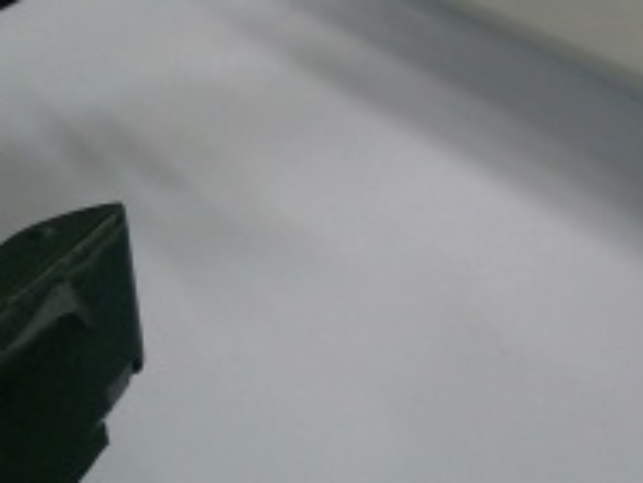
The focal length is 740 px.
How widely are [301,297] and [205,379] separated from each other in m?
0.043

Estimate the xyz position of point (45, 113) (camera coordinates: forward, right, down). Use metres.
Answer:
(0.412, -0.144, -0.069)

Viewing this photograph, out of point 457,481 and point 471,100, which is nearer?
point 457,481

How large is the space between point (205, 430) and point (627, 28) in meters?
0.228

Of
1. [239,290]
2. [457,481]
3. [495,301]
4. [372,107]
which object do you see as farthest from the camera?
[372,107]

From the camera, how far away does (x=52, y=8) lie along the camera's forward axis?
50.1 centimetres

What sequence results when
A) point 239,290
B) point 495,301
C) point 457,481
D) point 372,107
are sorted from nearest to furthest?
point 457,481, point 495,301, point 239,290, point 372,107

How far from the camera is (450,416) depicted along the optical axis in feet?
0.745

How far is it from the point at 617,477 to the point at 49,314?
0.174 meters

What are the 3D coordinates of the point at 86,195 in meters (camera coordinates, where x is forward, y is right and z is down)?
(0.353, -0.105, -0.022)

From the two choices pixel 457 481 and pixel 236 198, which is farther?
pixel 236 198

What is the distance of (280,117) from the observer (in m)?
0.350

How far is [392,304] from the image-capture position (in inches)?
10.27

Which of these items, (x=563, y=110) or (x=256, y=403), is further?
(x=563, y=110)

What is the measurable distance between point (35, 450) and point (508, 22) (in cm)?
29.9

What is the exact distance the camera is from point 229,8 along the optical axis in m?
0.433

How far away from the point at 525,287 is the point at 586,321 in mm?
24

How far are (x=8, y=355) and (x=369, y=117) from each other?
274 millimetres

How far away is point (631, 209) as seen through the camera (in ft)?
0.836

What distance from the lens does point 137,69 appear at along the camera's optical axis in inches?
16.40

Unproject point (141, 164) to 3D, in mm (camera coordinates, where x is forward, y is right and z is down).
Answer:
(357, -82, -36)

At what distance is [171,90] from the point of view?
393mm

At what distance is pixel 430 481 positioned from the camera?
0.217 metres
